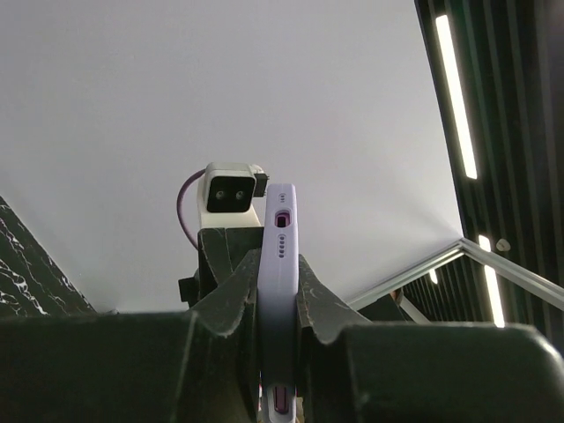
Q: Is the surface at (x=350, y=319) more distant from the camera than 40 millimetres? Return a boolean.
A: true
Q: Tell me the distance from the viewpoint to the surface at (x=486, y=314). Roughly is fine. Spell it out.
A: three thousand four hundred twenty-nine millimetres
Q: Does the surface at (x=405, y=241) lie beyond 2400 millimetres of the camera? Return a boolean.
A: false
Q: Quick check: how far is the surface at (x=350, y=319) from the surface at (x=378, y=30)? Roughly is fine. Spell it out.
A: eight hundred twenty-five millimetres
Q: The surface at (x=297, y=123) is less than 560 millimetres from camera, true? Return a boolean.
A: false
